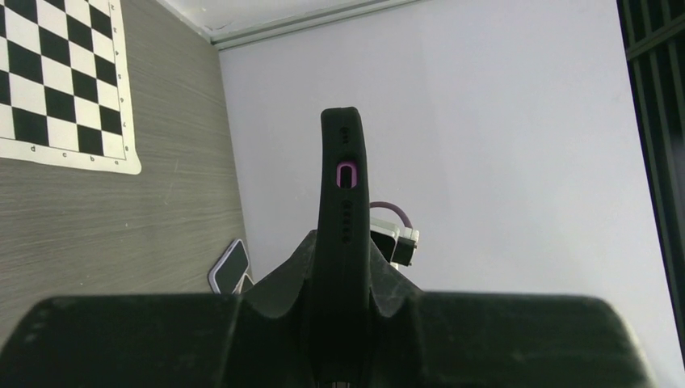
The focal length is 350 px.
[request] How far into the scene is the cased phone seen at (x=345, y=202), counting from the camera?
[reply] 9.4 centimetres
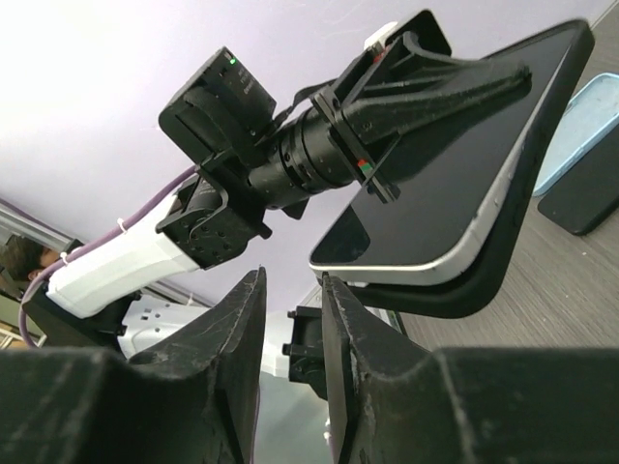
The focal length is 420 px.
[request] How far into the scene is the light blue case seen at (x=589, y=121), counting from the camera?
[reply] 47.4 centimetres
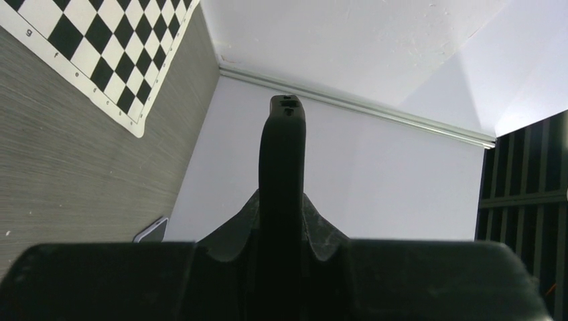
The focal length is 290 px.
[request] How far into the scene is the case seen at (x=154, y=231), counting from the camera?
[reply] 70.6 centimetres
